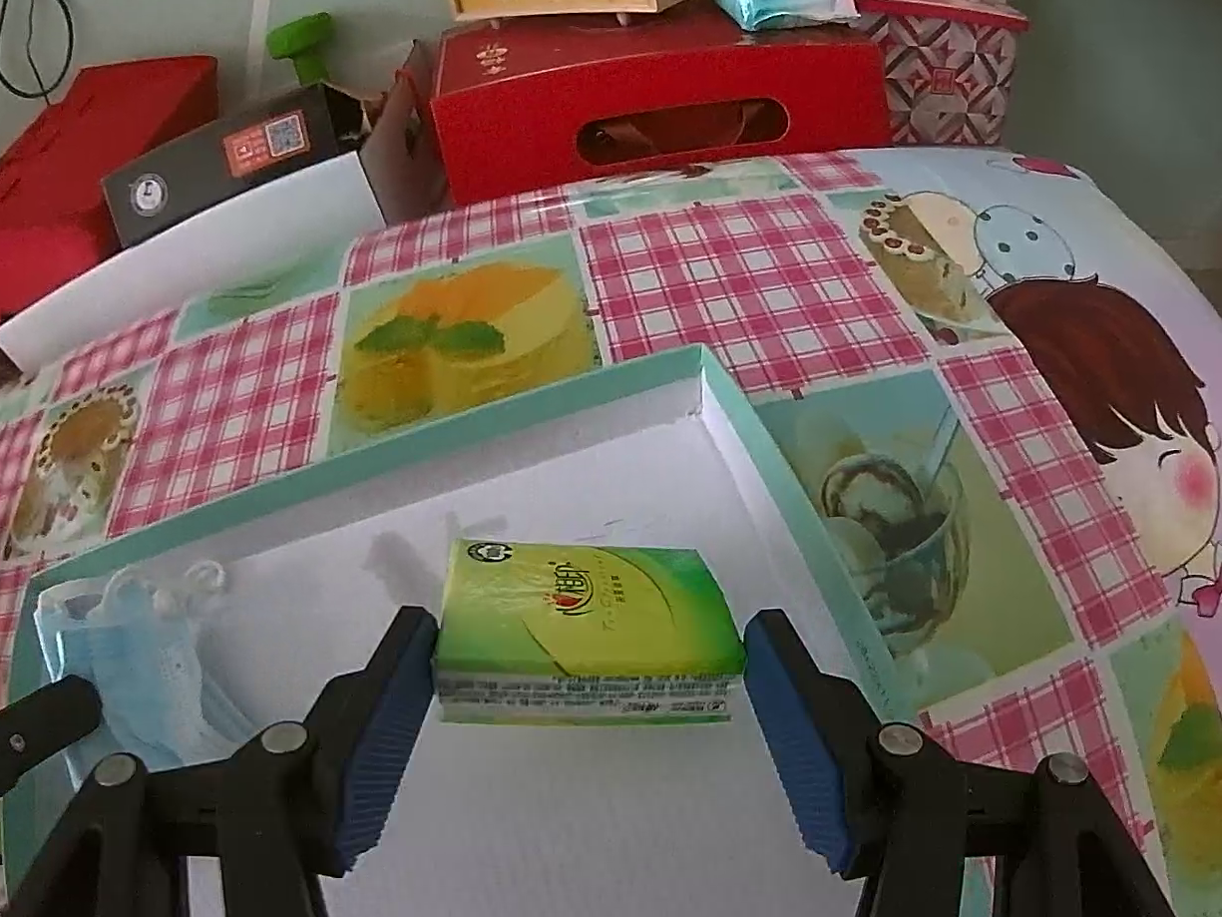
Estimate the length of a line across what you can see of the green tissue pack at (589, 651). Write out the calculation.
Real size ≈ 3.7 cm
Opposite edges: (586, 724), (594, 546)
Size in pixels = √((594 − 586)² + (724 − 546)²) = 178 px
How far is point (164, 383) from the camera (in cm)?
27.3
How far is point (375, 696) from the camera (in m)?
0.085
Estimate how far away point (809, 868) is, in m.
0.117
